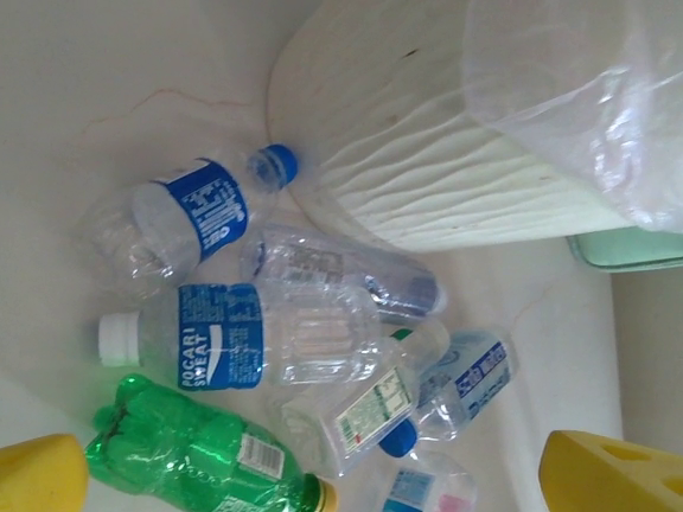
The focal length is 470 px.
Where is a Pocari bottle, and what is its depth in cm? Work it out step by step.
Pixel: (212, 337)
Opposite edges: (98, 339), (379, 333)
Apparent span = √((379 − 98)² + (339 − 333)²) = 281 px
Physical span ≈ 16.1 cm
Depth = focal length × physical span ÷ apparent span = 470 × 16.1 ÷ 281 = 26.9 cm
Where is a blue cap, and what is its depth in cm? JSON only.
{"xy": [400, 441], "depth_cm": 35.5}
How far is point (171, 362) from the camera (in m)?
0.252
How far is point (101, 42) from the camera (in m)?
0.297
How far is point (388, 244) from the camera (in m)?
0.360
